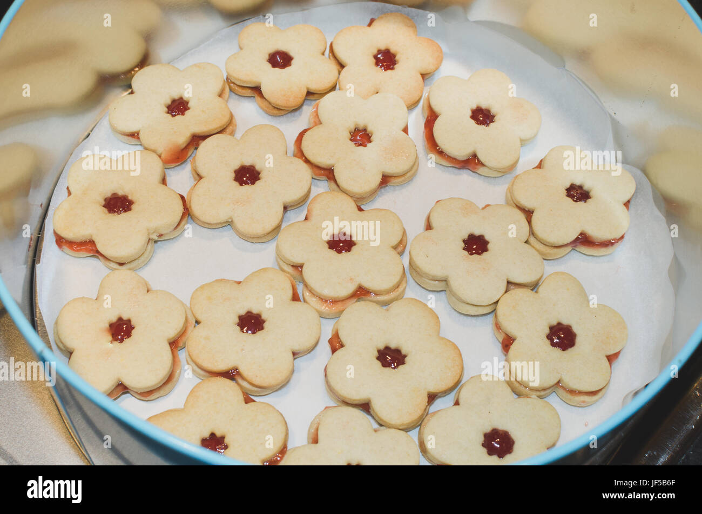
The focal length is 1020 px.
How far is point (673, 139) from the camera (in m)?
0.412
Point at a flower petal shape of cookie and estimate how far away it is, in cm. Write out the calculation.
Pixel: (488, 427)
Edge pixels: (419, 434), (559, 418)
Size in pixels = sqrt((559 - 419)^2 + (434 - 418)^2) = 141 px
Real size ≈ 5.1 cm
Distance = focal length * real size / size in pixels = 1020 * 5.1 / 141 = 36.9 cm
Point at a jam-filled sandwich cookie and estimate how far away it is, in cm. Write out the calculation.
Pixel: (125, 337)
Edge pixels: (56, 319), (177, 351)
Size in pixels = sqrt((177 - 56)^2 + (351 - 319)^2) = 125 px
Real size ≈ 4.6 cm
Distance = focal length * real size / size in pixels = 1020 * 4.6 / 125 = 37.5 cm
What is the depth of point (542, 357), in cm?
37.9
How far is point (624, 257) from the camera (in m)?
0.411
